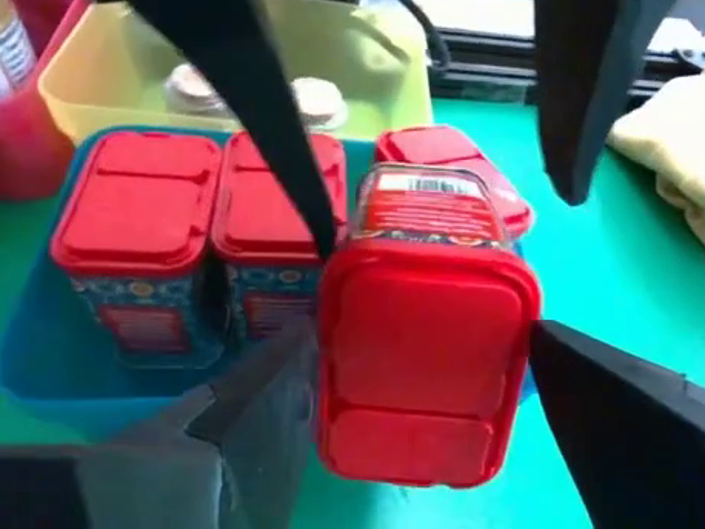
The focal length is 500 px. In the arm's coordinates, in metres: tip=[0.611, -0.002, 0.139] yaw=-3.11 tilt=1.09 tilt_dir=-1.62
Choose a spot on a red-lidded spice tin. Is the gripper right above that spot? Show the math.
Red-lidded spice tin: pixel (428, 322)
Spot straight below the gripper: (434, 339)
Offset right in the image ≈ -0.002 m
Offset up in the image ≈ 0.001 m
Image right, in the arm's axes = (cos(yaw), sin(yaw)) = (cos(-3.11), sin(-3.11)) = (-1.000, -0.032)
Image up, in the arm's axes = (-sin(yaw), cos(yaw)) = (0.032, -1.000)
Move = offset right × image right + offset up × image up = -0.002 × (-1.000, -0.032) + 0.001 × (0.032, -1.000) = (0.002, -0.001) m
Target = tip + move = (0.611, -0.002) + (0.002, -0.001) = (0.613, -0.003) m
Distance to move = √(0.002² + (-0.001)²) = 0.002 m
Lined up (within 0.02 m)? 0.002 < 0.02, so yes
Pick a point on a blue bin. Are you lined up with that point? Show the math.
Blue bin: pixel (34, 379)
Spot straight below the gripper: (434, 339)
Offset right in the image ≈ -0.120 m
Offset up in the image ≈ 0.021 m (measured in the arm's xy plane; from this camera angle, the point appears below the landing spot)
Image right, in the arm's axes = (cos(yaw), sin(yaw)) = (cos(-3.11), sin(-3.11)) = (-1.000, -0.032)
Image up, in the arm's axes = (-sin(yaw), cos(yaw)) = (0.032, -1.000)
Move = offset right × image right + offset up × image up = -0.120 × (-1.000, -0.032) + 0.021 × (0.032, -1.000) = (0.121, -0.017) m
Target = tip + move = (0.611, -0.002) + (0.121, -0.017) = (0.732, -0.019) m
Distance to move = √(0.121² + (-0.017)²) = 0.122 m
Lined up (within 0.02 m)? 0.122 ≥ 0.02, so no
